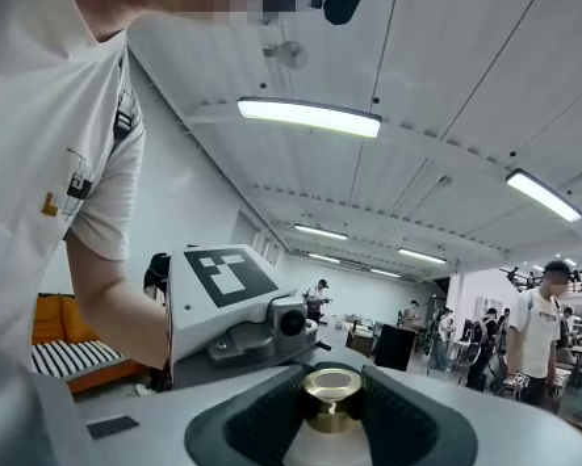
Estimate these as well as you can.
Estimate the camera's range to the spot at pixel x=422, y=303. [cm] 390 cm
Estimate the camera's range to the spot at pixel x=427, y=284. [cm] 401 cm
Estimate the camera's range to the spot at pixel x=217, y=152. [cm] 293 cm
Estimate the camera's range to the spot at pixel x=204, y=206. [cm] 324 cm
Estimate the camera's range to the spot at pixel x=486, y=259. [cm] 312 cm
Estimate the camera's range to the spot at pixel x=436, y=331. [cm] 329 cm
